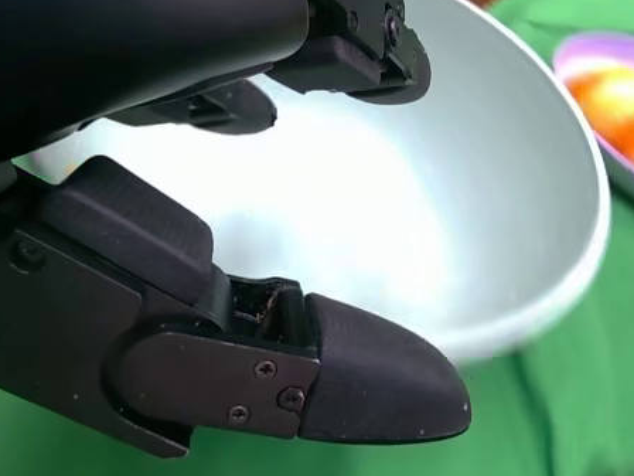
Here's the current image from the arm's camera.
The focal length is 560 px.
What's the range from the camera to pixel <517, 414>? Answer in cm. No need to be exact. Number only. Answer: 24
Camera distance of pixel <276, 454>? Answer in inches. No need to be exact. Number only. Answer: 8
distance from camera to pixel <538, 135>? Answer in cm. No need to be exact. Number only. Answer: 25
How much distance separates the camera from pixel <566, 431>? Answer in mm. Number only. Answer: 238
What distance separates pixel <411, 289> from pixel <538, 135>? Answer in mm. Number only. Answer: 92
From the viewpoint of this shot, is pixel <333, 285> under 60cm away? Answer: Yep
